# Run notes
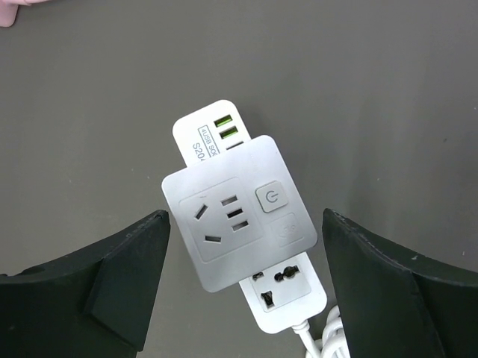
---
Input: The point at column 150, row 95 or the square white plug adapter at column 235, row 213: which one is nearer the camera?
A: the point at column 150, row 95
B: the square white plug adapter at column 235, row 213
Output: B
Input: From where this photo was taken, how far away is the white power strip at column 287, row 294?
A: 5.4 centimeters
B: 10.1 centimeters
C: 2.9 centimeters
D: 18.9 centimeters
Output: D
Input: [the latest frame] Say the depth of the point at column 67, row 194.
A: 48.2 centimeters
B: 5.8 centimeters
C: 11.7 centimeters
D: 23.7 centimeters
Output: D
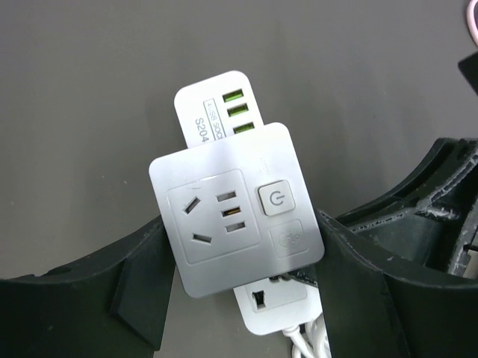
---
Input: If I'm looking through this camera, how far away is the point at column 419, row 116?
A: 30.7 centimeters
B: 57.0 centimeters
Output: A
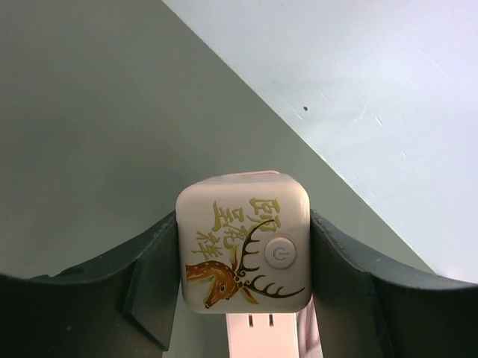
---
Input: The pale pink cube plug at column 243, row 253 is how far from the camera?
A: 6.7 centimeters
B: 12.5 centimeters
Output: B
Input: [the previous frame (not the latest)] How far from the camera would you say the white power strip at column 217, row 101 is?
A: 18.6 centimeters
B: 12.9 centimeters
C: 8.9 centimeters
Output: A
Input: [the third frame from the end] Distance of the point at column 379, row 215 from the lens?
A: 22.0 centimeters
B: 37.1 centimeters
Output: A
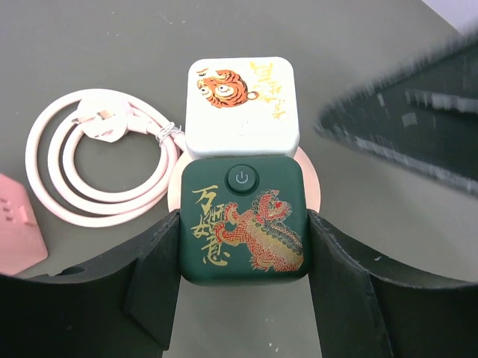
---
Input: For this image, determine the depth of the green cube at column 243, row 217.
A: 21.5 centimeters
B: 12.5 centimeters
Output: B
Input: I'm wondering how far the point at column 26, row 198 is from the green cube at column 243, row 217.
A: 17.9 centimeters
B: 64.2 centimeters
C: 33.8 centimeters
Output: A
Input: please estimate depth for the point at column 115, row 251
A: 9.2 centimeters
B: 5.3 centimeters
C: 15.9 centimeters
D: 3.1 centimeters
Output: A
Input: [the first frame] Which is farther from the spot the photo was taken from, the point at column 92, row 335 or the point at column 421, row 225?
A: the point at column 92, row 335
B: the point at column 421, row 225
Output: B
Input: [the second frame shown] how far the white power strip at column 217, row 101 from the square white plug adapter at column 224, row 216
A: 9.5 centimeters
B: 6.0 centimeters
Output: A
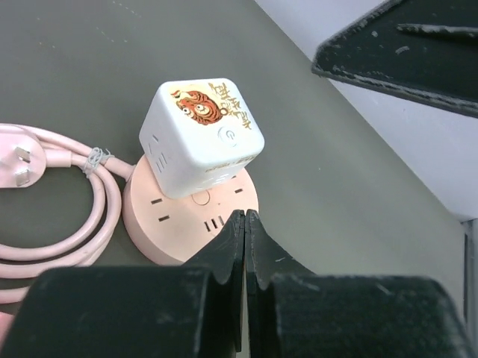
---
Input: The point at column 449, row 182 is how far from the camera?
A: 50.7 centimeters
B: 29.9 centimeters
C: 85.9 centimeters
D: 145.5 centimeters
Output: A
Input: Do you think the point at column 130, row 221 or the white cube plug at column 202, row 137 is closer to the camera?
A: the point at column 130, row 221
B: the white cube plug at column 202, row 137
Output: B
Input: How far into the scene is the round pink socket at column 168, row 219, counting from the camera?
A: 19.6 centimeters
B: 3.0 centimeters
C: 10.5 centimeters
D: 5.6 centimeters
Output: A
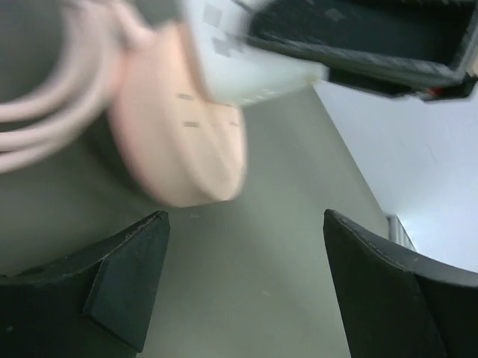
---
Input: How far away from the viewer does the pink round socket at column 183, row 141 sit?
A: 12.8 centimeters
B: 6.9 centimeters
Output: A
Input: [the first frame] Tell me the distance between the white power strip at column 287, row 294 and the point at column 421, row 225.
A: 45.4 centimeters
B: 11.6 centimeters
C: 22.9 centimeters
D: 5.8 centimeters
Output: B
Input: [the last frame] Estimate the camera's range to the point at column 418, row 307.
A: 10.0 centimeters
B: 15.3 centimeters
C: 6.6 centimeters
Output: C
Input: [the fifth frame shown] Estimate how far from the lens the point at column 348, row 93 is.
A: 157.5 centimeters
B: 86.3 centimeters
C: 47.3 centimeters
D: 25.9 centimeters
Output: C
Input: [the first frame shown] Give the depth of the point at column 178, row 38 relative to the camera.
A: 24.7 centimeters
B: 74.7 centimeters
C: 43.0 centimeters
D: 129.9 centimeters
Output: A
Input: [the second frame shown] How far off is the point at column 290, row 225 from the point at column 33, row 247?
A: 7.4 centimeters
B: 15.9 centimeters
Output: B
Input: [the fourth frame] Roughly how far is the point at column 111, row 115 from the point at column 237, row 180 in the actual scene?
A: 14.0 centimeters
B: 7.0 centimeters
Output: A
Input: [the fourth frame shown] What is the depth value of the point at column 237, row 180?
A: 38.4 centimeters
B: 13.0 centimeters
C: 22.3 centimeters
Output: B
